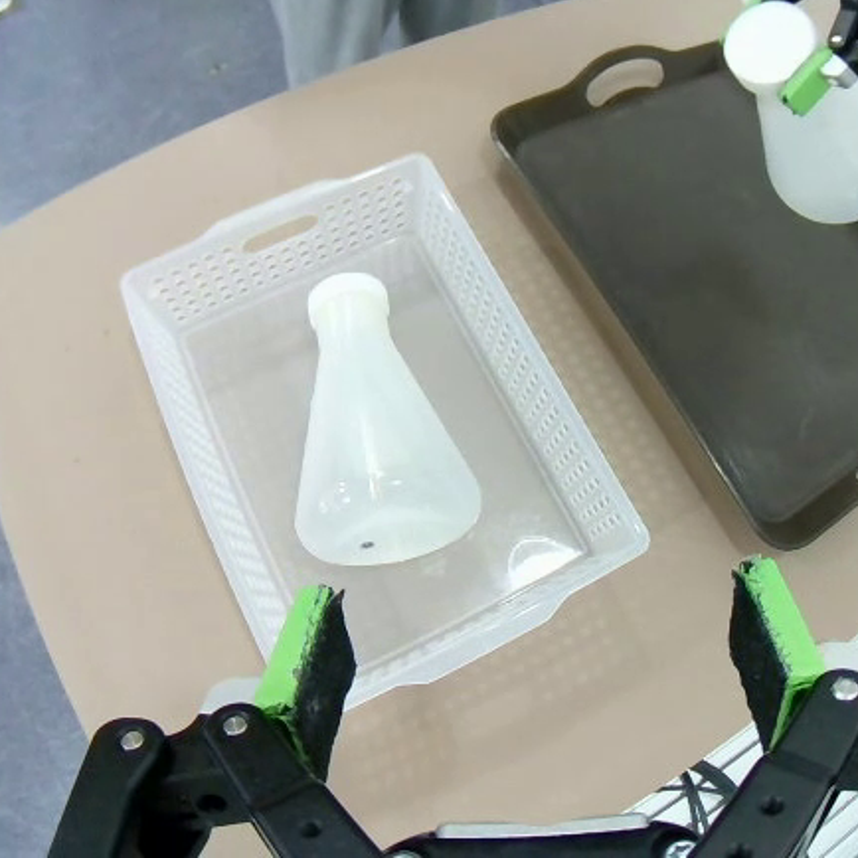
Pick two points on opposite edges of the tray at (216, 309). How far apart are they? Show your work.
Actual size ≈ 21.1 cm
Opposite edges: (203, 519), (533, 340)
Size in pixels = sqrt((533 - 203)^2 + (519 - 340)^2) = 375 px
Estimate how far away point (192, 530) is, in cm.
42.7
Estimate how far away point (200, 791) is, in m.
0.09
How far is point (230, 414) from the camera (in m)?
0.45
